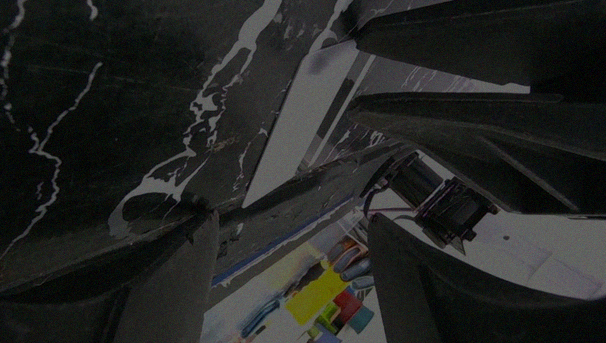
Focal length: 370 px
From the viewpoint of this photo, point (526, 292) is 2.7 inches away.
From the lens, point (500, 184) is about 5.4 inches away.
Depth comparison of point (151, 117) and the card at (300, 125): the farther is the card at (300, 125).
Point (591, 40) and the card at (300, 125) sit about 3.8 inches from each other.
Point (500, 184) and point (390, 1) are 3.0 inches apart.
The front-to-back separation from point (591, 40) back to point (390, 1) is 0.9 inches.
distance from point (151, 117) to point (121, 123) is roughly 0.3 inches
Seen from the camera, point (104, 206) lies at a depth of 3.7 inches.
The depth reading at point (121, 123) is 3.0 inches.
